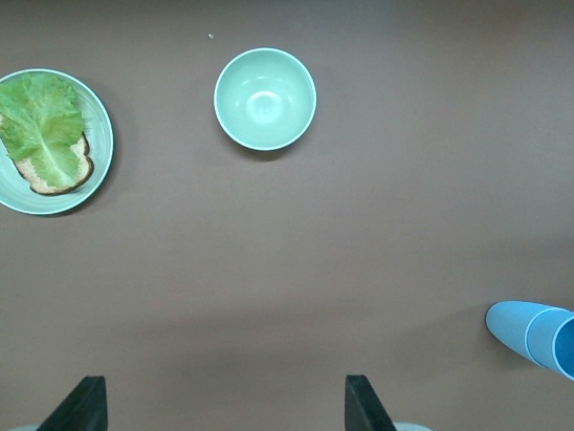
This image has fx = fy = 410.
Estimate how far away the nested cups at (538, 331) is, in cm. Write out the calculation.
Physical size ≈ 7.2 cm
Edge pixels: (532, 361), (544, 304)
Size in the image = sqrt((544 - 532)^2 + (361 - 304)^2) = 58 px
Distance = focal length * physical size / size in the image = 410 * 7.2 / 58 = 50.9 cm
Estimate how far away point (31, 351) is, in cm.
58.5
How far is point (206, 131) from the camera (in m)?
0.585
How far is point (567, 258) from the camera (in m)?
0.607
